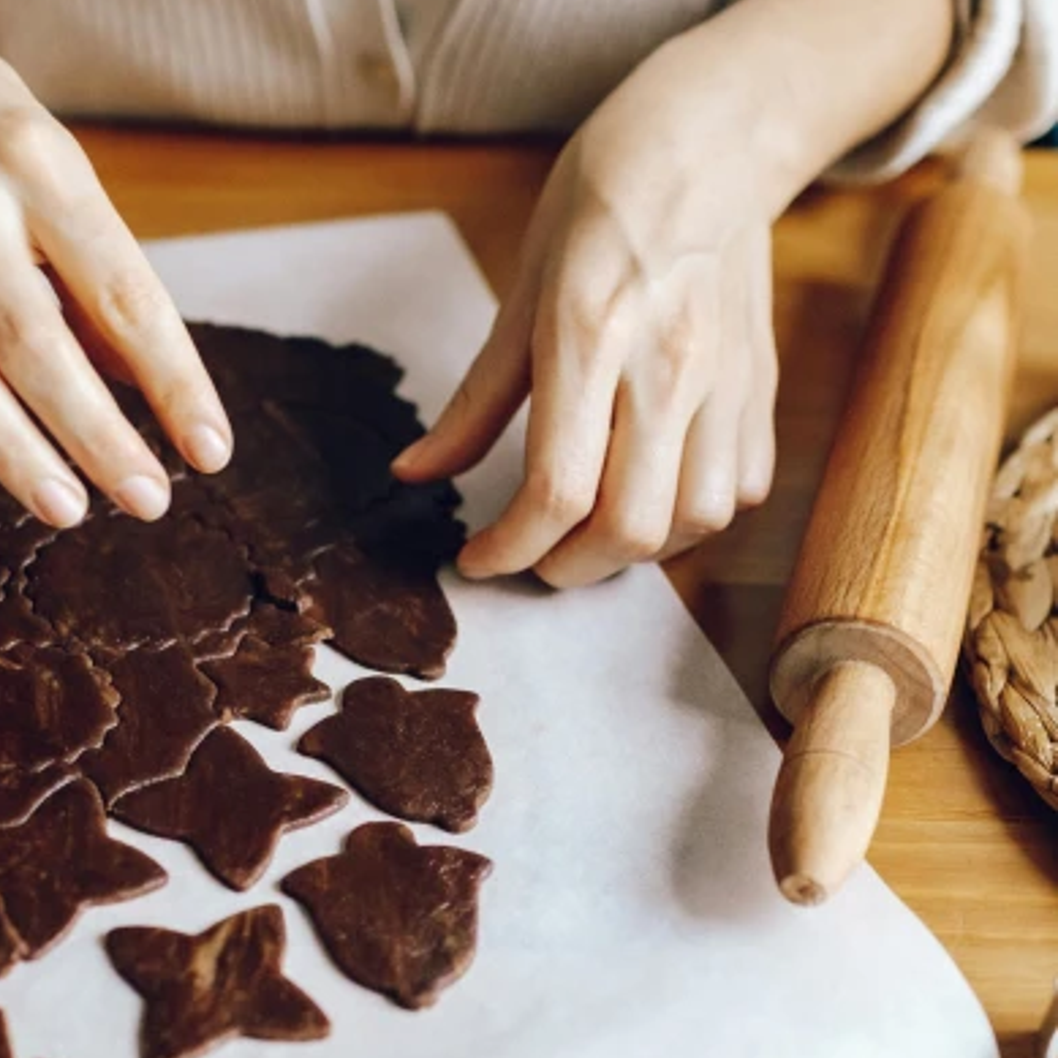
Looking at this photo, what's the depth of the cut-out dough shape seen at (229, 809)? Report lengths in cm. Number only.

61.2

From the image, estimate how long the cut-out dough shape seen at (229, 809) really is. Report lengths in cm. Number only.

5.7

Hey, how wide's the wooden rolling pin? Report lengths in cm. Number only.

4.2

